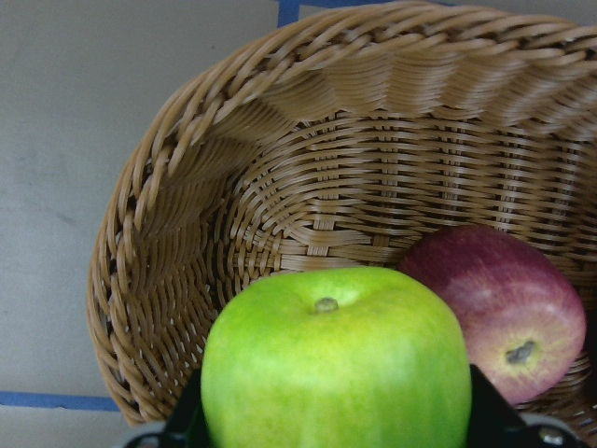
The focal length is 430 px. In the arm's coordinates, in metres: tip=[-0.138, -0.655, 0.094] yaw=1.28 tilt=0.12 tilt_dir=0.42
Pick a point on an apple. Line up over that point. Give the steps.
Apple: pixel (342, 357)
Going straight down, the gripper lands at: (310, 300)
Gap right in the picture ≈ -0.001 m
Gap up in the picture ≈ 0.029 m, ignoring height (the point only appears below the landing spot because of the viewpoint)
Picture right, in the arm's axes = (cos(yaw), sin(yaw)) = (cos(1.28), sin(1.28)) = (0.287, 0.958)
Picture up, in the arm's axes = (-sin(yaw), cos(yaw)) = (-0.958, 0.287)
Move = gap right * picture right + gap up * picture up = -0.001 * (0.287, 0.958) + 0.029 * (-0.958, 0.287) = (-0.028, 0.007) m
New position = tip + move = (-0.138, -0.655) + (-0.028, 0.007) = (-0.166, -0.648) m
Length of the move = sqrt((-0.028)^2 + 0.007^2) = 0.029 m
Lined up already (within 0.02 m)? 0.029 >= 0.02, so no
